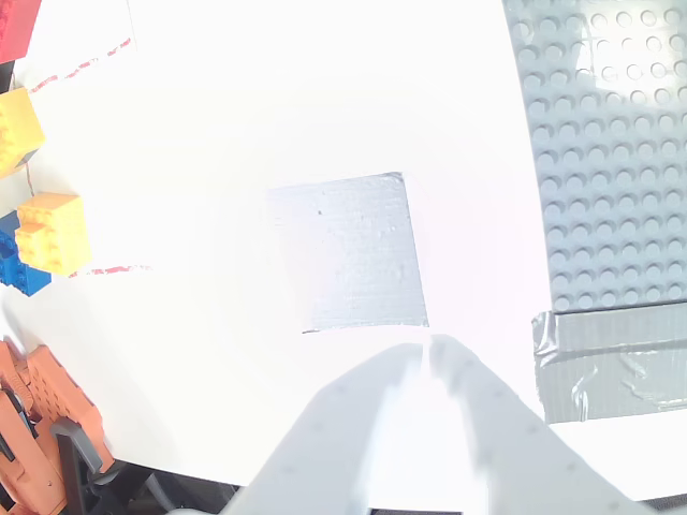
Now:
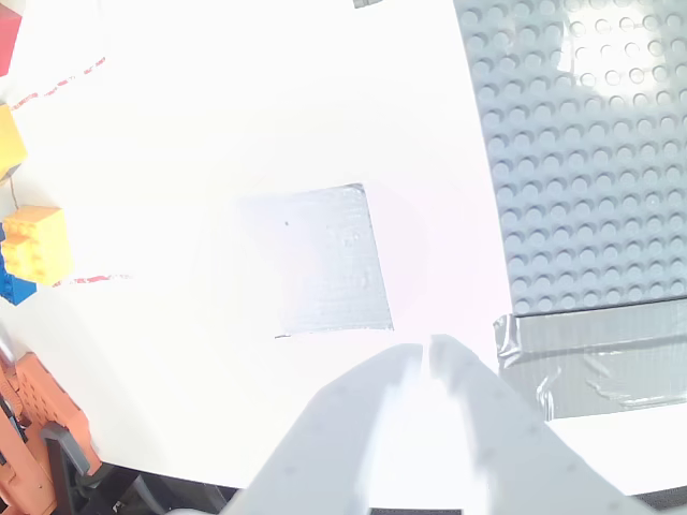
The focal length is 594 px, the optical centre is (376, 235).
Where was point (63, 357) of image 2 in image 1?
[77, 351]
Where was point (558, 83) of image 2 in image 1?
[600, 75]
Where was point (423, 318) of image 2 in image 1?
[460, 314]
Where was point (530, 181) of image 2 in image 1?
[575, 174]
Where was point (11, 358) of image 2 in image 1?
[22, 351]
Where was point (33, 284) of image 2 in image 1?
[48, 275]
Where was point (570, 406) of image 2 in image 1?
[604, 406]
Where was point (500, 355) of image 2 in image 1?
[537, 354]
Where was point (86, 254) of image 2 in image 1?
[104, 244]
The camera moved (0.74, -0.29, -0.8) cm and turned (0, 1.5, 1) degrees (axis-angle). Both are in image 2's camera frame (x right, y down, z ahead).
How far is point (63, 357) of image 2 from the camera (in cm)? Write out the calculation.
Same point in image 1: (77, 351)
Lens distortion: too large to triangulate
Estimated depth ~ 28.6 cm
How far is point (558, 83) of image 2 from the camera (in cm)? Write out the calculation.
Same point in image 1: (600, 75)
Lens distortion: too large to triangulate
Estimated depth ~ 16.5 cm
